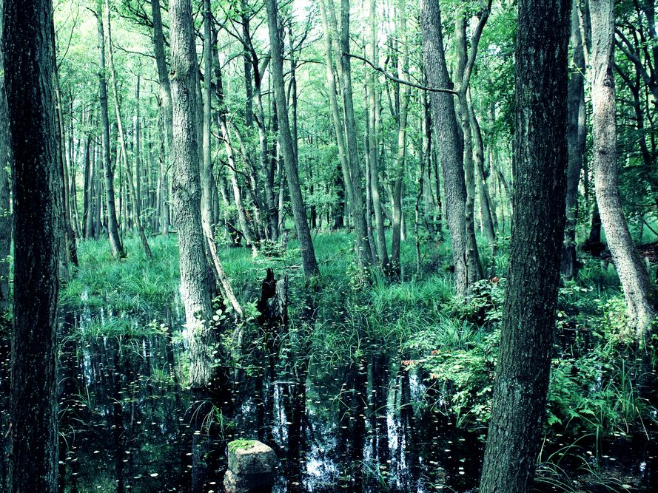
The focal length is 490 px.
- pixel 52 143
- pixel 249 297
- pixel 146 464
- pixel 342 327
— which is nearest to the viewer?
pixel 52 143

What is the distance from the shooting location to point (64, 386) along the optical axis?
259 inches

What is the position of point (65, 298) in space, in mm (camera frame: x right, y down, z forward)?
(-6399, 1277, 11793)

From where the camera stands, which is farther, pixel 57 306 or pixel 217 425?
pixel 217 425

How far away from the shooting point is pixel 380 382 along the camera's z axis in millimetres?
6612

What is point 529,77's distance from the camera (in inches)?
108

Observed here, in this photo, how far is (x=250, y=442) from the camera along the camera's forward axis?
4.45 metres

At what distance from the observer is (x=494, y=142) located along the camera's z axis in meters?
15.5

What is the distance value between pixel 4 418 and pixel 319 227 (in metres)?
21.0

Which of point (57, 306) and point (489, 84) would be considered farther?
point (489, 84)

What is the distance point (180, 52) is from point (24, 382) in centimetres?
465

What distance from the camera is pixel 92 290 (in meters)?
12.6

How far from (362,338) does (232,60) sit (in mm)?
21555

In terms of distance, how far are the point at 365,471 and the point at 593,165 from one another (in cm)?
569

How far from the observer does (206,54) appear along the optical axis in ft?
27.6

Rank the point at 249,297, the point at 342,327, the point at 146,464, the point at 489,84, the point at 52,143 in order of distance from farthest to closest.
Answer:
1. the point at 489,84
2. the point at 249,297
3. the point at 342,327
4. the point at 146,464
5. the point at 52,143

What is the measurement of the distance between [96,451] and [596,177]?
7.43m

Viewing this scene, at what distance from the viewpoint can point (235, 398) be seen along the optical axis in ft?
20.3

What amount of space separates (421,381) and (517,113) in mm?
4573

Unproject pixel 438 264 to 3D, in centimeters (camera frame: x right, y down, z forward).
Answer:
(343, 58, 1559)

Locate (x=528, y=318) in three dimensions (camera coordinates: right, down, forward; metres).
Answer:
(1.14, 0.41, 2.85)

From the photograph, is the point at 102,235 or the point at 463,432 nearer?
the point at 463,432

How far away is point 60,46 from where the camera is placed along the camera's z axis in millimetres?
17331
